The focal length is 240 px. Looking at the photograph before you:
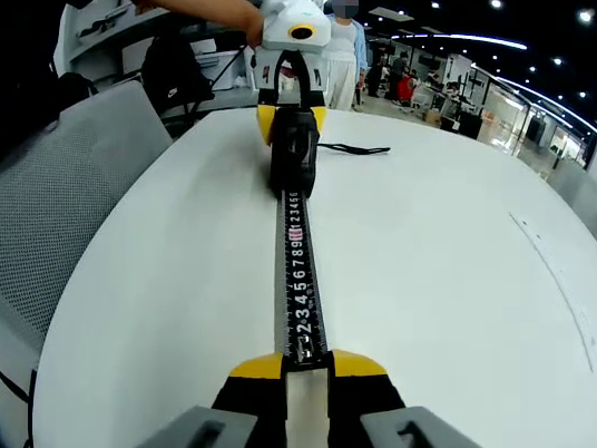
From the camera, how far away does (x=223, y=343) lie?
5.19 inches

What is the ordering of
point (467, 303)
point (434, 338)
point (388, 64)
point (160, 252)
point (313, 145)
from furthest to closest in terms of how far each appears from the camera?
point (388, 64) → point (313, 145) → point (160, 252) → point (467, 303) → point (434, 338)

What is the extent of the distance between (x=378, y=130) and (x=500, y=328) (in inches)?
18.07

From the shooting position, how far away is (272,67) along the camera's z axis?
0.786 ft

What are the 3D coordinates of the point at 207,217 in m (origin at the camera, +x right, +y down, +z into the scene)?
(-0.091, -0.007, 0.225)

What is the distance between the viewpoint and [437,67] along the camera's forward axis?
12.951ft

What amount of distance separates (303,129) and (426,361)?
22.7cm

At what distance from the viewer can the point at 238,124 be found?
1.520 ft

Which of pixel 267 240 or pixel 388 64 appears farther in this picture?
pixel 388 64

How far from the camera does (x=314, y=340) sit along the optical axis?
0.395ft

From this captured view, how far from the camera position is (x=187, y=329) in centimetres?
13.7

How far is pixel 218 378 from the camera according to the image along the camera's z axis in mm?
114

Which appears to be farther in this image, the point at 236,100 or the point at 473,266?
the point at 236,100

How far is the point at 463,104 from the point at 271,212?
4829 millimetres

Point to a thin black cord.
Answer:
(353,148)

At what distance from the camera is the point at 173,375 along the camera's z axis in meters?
0.110

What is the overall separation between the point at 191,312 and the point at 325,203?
170 millimetres

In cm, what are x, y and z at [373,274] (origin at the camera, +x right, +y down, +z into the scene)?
(6.1, 4.1, 18.1)
